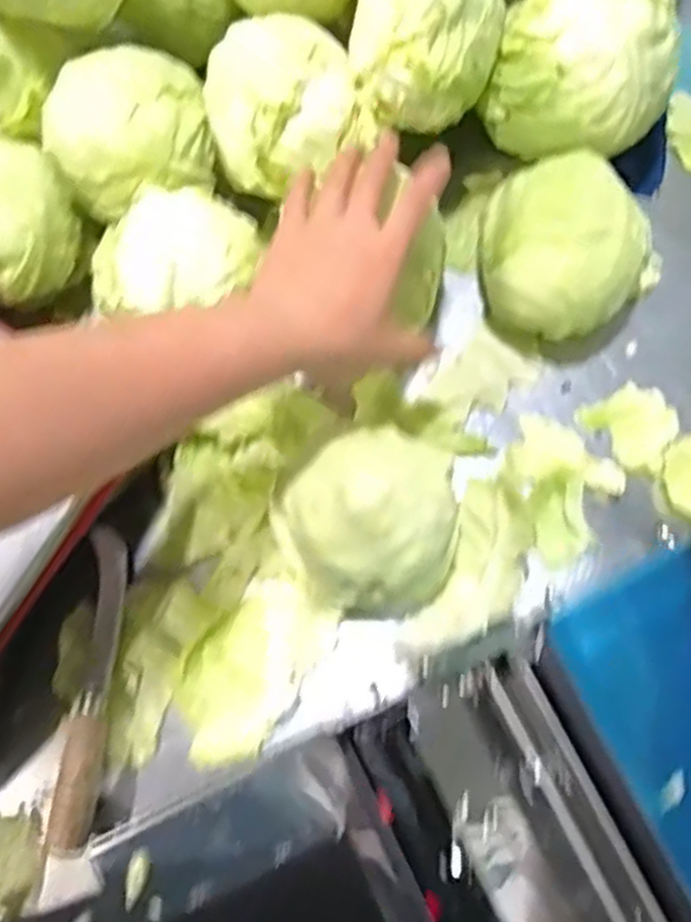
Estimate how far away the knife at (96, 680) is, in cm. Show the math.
Opposite edges: (115, 533), (65, 859)
True size across the line of sight ≈ 21.8 cm
Apparent size = sqrt((115 - 65)^2 + (859 - 533)^2) = 330 px
Focal length ≈ 780 px
Distance = focal length * true size / apparent size = 780 * 21.8 / 330 = 51.5 cm
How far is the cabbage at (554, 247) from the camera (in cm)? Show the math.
Opposite edges: (564, 153), (564, 342)
True size across the line of sight ≈ 13.0 cm
Apparent size = 342 - 153 = 189 px
Distance = focal length * true size / apparent size = 780 * 13.0 / 189 = 53.7 cm
